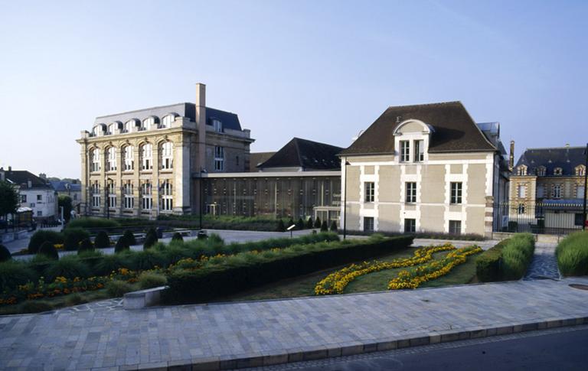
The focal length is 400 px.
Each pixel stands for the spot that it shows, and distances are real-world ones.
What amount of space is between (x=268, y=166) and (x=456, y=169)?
23.6 meters

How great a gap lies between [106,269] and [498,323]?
12.5m

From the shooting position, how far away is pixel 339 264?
1753 cm

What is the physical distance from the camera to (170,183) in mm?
48344

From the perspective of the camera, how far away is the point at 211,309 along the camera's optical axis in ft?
33.9

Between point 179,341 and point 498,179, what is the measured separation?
3086cm

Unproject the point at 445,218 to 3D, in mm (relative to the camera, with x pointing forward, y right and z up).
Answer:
(30266, 11476, -2499)

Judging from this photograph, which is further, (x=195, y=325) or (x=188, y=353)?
(x=195, y=325)

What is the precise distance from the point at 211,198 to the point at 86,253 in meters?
31.3

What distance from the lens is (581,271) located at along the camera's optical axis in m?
15.8

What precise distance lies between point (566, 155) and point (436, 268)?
2447 inches

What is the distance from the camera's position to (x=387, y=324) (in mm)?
9328

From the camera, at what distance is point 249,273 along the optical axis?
12.6 meters

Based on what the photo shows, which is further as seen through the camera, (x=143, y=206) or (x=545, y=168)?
(x=545, y=168)

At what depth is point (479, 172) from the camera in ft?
95.2

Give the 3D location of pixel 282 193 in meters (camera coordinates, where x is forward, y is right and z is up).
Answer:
(41.47, -1.23, -0.80)

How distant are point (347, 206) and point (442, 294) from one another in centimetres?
2211

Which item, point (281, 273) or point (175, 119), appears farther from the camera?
point (175, 119)

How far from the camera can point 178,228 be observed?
3797cm

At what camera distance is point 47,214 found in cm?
7744

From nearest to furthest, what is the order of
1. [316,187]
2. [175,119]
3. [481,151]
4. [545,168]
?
[481,151], [316,187], [175,119], [545,168]

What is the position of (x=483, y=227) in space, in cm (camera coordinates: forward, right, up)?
(2878, 1368, -304)

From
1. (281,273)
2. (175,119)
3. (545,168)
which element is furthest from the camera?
(545,168)
